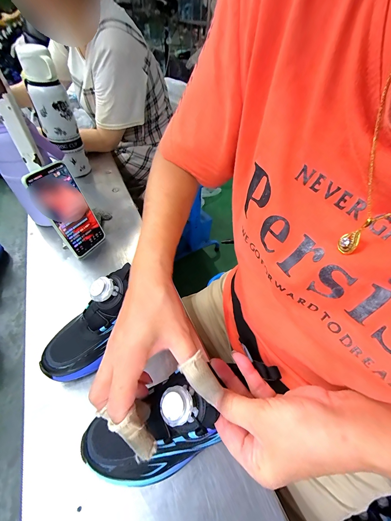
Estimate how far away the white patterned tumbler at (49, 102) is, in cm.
54.8
